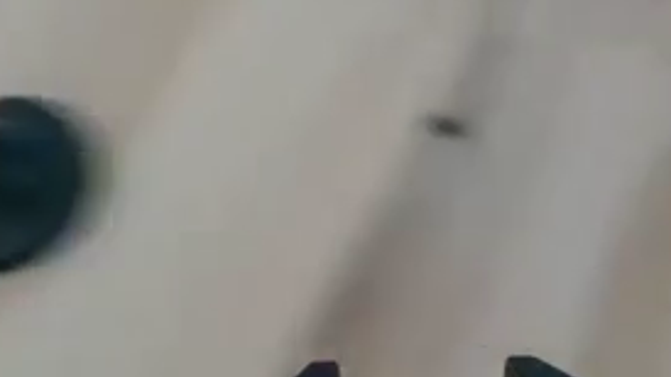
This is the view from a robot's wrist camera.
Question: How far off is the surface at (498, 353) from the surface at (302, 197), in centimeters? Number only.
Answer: 17.3

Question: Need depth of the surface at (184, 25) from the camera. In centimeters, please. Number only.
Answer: 31.6

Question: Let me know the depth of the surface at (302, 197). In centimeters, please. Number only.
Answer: 27.9

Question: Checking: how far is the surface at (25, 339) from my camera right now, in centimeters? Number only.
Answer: 25.4

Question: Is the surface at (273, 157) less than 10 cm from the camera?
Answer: No

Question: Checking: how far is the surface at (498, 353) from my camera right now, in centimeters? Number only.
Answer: 39.9

